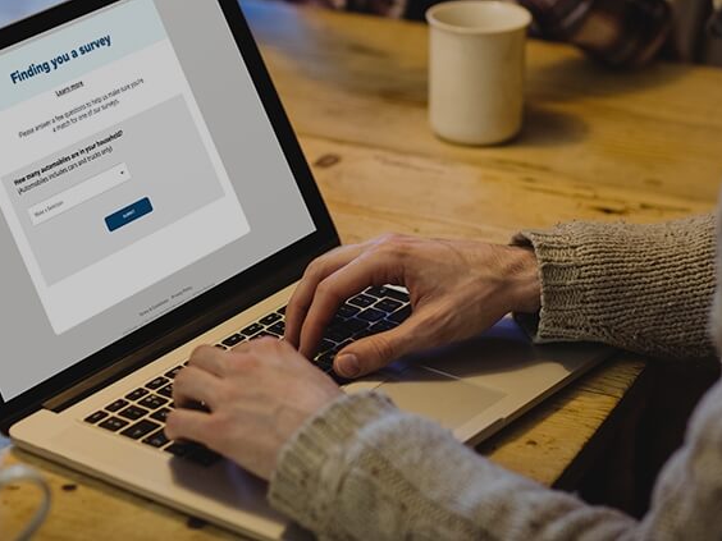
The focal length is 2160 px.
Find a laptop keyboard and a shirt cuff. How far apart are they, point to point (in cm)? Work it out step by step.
Laptop keyboard: at (159, 390), depth ≈ 140.4 cm
Shirt cuff: at (321, 457), depth ≈ 126.9 cm
Difference across the image ≈ 10.5 cm
Depth difference = 140.4 - 126.9 = 13.5 cm
Straight-line distance = √(difference across the image² + depth difference²) = √(10.5² + 13.5²) = 17.1 cm
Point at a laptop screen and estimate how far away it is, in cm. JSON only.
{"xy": [96, 175], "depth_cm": 144.4}
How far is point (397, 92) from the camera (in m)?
1.956
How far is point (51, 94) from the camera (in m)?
1.441
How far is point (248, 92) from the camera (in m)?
1.552
